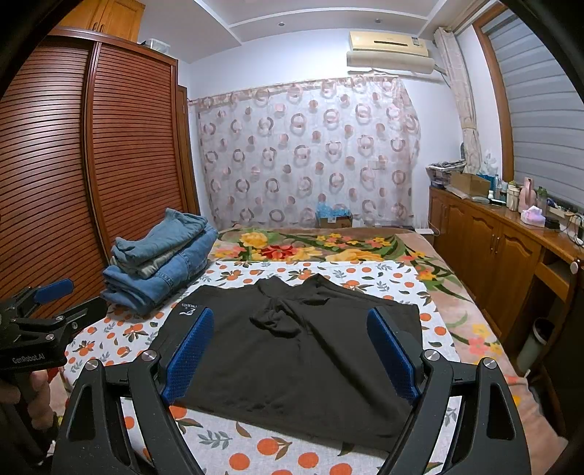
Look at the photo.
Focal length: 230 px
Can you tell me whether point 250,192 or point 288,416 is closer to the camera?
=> point 288,416
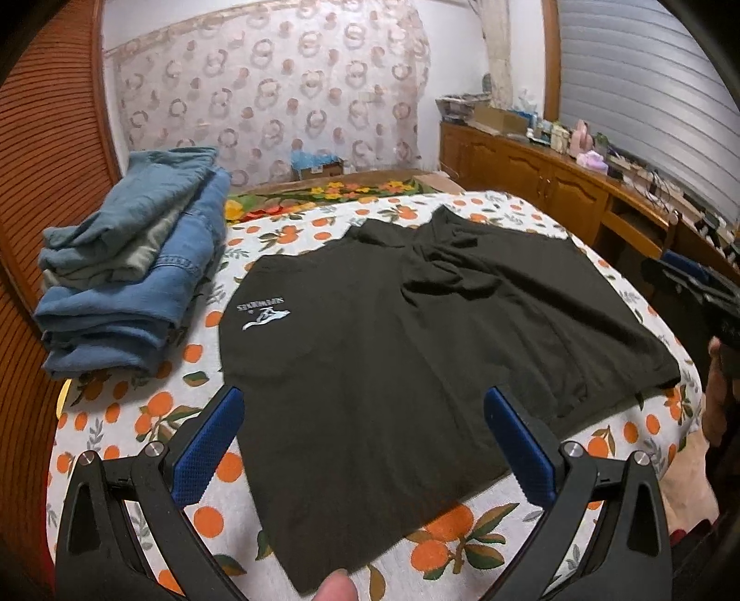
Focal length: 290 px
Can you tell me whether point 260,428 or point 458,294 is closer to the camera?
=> point 260,428
